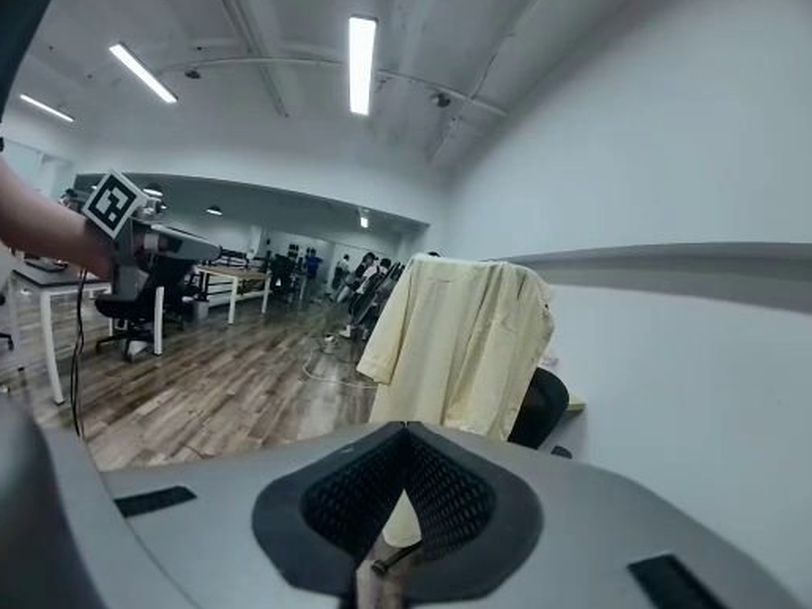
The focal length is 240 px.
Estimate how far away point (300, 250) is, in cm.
515.2
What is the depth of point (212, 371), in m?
1.805
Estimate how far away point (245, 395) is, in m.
1.665
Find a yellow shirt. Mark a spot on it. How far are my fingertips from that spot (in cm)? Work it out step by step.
Where the fingertips would meet: at (396, 418), depth ≈ 10.7 cm
Yellow shirt: at (459, 343), depth ≈ 41.3 cm
Forward = object depth − fingertip depth = 41.3 − 10.7 = 30.6 cm
Right of the fingertips ≈ 9.2 cm
Down from the fingertips ≈ 1.2 cm
Distance = √(forward² + right² + down²) = √(30.6² + 9.2² + 1.2²) = 32.0 cm
